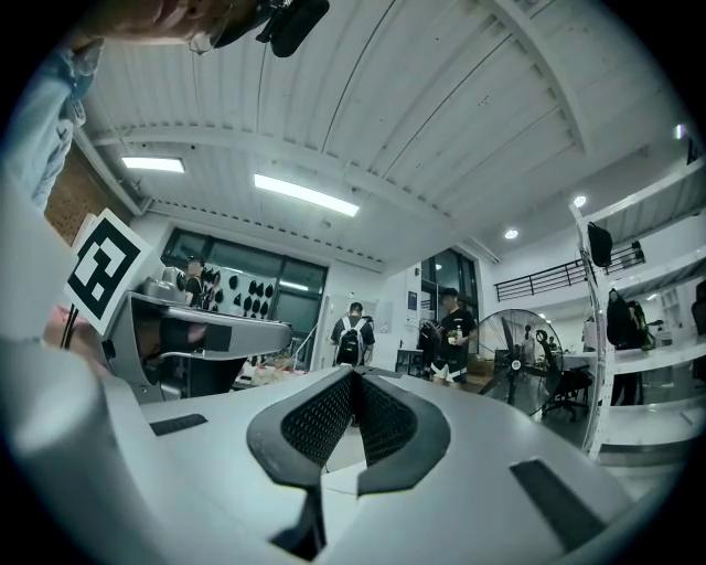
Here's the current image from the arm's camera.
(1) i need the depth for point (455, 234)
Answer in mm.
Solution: 2086 mm.
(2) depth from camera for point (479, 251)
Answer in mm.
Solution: 5652 mm.
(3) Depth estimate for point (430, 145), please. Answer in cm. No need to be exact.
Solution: 123 cm.
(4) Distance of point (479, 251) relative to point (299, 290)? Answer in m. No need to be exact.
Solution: 6.69 m.
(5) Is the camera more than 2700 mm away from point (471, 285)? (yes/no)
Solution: Yes.
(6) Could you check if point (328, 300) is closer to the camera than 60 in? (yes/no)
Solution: No.
